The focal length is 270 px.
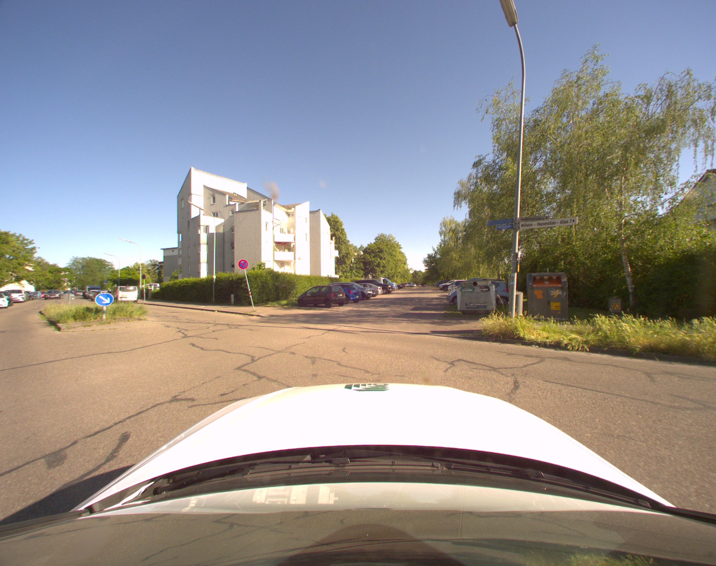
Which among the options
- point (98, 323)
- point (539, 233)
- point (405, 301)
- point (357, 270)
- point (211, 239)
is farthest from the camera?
point (357, 270)

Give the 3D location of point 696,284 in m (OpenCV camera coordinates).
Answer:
(10.49, 0.10, 8.43)

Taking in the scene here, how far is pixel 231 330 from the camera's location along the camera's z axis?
31.3 ft

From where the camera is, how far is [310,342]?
290 inches

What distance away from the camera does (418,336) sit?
8291mm

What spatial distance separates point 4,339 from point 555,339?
16462 millimetres

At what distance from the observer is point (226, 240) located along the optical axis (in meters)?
41.2

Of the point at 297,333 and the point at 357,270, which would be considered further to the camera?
the point at 357,270

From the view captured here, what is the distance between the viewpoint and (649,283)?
9.73 metres

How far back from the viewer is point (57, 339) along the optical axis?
8289 mm

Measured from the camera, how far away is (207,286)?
25.3 metres

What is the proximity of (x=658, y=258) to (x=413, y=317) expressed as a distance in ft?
30.2

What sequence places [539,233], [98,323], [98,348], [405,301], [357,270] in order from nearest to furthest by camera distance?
[98,348] < [98,323] < [539,233] < [405,301] < [357,270]

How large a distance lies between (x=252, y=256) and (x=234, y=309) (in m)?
21.0

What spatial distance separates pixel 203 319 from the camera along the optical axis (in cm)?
1333

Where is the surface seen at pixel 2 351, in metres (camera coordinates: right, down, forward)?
(-9.18, 1.76, 6.83)

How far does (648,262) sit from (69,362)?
18.8 meters

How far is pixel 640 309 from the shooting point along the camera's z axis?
9752mm

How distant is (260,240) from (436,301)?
1073 inches

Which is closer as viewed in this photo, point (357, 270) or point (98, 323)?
point (98, 323)

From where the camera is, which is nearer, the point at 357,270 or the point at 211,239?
the point at 211,239

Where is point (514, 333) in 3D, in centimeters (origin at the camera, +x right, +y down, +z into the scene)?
(421, 143, 743)

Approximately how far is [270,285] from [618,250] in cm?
2146
